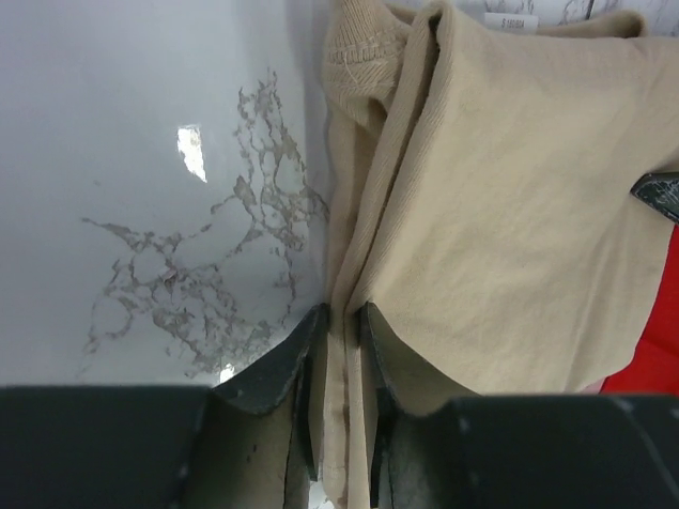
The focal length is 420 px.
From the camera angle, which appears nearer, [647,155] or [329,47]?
[329,47]

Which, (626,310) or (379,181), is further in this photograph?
(626,310)

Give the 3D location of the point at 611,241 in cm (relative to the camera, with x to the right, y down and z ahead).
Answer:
(15.5, -0.8, 23.5)

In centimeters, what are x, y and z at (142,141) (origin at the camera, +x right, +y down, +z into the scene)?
(-4.4, -2.6, 9.5)

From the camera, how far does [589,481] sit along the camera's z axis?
2.9cm

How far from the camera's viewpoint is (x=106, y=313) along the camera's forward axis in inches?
4.18

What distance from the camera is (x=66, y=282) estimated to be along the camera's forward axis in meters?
0.098

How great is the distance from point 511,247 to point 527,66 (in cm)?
7.7

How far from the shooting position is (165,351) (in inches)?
4.77

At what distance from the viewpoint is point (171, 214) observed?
0.106 meters

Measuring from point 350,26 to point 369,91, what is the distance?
1.6cm

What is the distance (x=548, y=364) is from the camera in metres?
0.227

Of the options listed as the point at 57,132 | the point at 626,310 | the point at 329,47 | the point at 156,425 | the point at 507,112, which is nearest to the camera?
the point at 156,425

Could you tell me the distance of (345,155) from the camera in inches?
4.85

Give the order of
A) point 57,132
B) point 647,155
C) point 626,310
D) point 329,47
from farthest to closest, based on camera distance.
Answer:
point 626,310, point 647,155, point 329,47, point 57,132

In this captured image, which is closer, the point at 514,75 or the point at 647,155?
the point at 514,75

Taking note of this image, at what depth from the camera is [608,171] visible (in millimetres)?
203

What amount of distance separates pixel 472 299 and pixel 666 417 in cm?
14.7

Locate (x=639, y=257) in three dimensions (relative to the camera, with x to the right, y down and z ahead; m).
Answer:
(0.187, 0.002, 0.255)

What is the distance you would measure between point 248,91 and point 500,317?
0.147 meters

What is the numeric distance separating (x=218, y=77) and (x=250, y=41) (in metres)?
0.012

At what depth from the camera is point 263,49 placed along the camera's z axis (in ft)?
0.336

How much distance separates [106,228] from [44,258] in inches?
0.55
